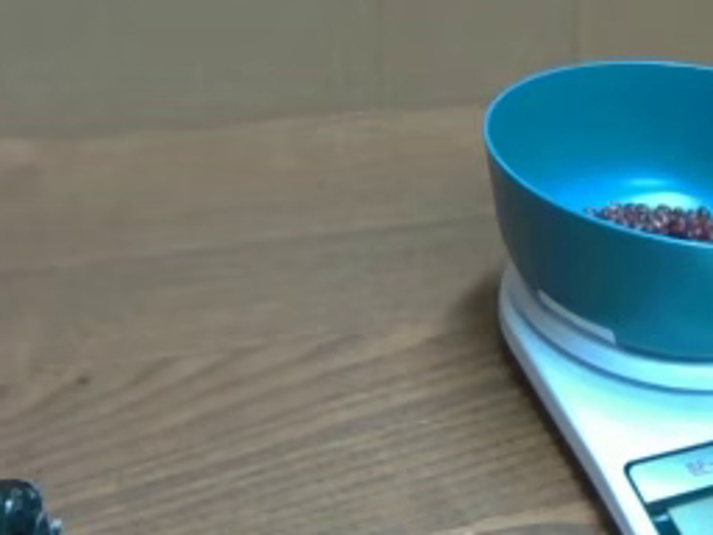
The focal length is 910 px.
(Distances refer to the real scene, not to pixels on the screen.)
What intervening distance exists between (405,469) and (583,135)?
0.586 ft

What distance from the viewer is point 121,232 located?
1.635ft

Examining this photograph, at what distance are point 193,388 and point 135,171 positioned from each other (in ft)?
0.689

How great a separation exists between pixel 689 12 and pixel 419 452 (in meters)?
0.450

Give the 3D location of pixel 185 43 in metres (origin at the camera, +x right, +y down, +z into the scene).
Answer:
(-0.106, -0.143, 0.592)

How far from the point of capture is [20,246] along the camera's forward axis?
49.0 centimetres

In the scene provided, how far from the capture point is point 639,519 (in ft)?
0.963

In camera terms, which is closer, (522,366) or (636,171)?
(522,366)

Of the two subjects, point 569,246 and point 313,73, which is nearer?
point 569,246

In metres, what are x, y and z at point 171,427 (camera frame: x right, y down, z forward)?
(-0.070, 0.062, 0.371)

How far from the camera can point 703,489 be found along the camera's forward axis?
30.1cm

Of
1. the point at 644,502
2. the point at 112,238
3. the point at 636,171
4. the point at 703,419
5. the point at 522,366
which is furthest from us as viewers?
the point at 112,238

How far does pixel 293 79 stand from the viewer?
2.025 ft

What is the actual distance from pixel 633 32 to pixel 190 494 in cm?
47.4

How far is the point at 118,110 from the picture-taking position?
1.993 ft

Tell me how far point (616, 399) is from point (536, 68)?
0.367 metres

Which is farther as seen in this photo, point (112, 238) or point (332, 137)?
point (332, 137)

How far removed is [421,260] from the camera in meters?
0.466

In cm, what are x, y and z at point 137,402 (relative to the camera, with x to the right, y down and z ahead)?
(-8.5, 5.3, 38.3)

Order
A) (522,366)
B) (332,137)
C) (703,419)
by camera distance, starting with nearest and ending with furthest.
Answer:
(703,419), (522,366), (332,137)

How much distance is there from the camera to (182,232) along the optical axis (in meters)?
0.497

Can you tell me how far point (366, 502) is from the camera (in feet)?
1.087

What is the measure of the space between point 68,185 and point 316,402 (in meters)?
0.246
